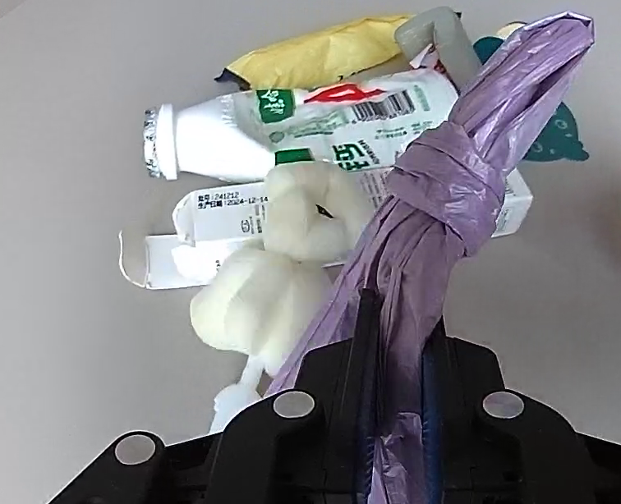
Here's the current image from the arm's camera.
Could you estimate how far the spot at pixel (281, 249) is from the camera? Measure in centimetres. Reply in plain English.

The spot at pixel (281, 249) is at a depth of 16.0 centimetres.

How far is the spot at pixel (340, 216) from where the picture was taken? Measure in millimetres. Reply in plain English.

The distance between the lens and the spot at pixel (340, 216) is 168 millimetres.

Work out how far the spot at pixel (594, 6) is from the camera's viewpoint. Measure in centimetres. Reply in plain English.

The spot at pixel (594, 6) sits 35.3 centimetres from the camera.

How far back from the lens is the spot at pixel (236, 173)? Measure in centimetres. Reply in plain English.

The spot at pixel (236, 173) has a depth from the camera of 19.3 centimetres.

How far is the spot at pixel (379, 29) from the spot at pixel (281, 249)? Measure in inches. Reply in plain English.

distance from the spot at pixel (379, 29) to the spot at pixel (281, 249) is roughly 6.9 inches

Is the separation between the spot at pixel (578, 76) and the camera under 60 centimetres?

Yep.

